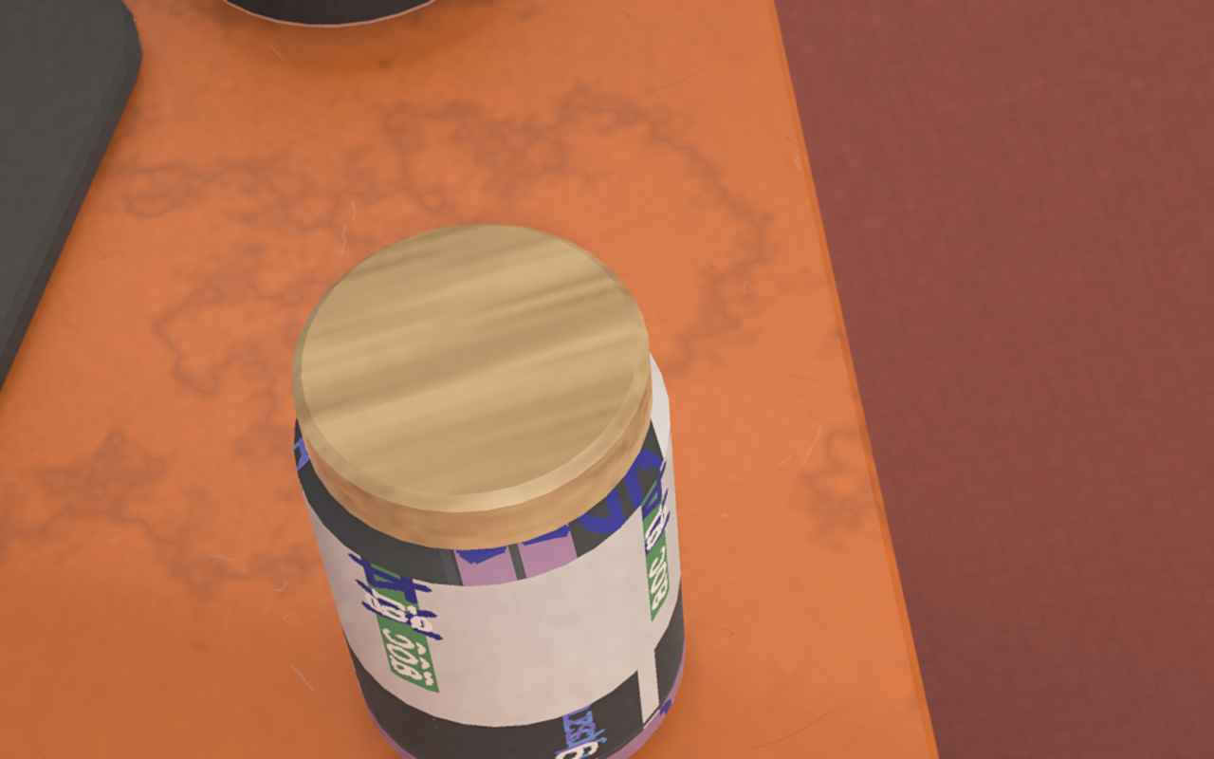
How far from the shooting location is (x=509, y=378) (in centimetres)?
39.2

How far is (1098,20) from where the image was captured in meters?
1.436

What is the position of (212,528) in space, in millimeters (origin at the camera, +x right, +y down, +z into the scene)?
(-82, 31, 501)

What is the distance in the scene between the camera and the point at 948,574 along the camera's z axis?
1.216 metres

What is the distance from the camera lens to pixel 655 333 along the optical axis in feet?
1.718

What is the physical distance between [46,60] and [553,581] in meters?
0.240

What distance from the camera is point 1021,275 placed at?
1.326 m

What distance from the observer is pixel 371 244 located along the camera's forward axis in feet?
1.783

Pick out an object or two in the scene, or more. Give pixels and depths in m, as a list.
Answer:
- jar [494,495]: 0.379 m

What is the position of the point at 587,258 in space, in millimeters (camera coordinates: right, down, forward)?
(-3, -20, 406)

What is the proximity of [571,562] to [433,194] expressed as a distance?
0.176 meters

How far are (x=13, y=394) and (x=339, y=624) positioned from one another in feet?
0.317

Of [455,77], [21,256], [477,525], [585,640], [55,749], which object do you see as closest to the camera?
[477,525]

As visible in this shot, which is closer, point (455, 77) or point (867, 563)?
point (867, 563)

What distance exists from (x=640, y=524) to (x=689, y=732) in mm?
77

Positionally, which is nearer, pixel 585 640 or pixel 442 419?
pixel 442 419

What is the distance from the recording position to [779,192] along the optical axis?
54.5 cm

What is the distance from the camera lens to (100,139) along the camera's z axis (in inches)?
21.99
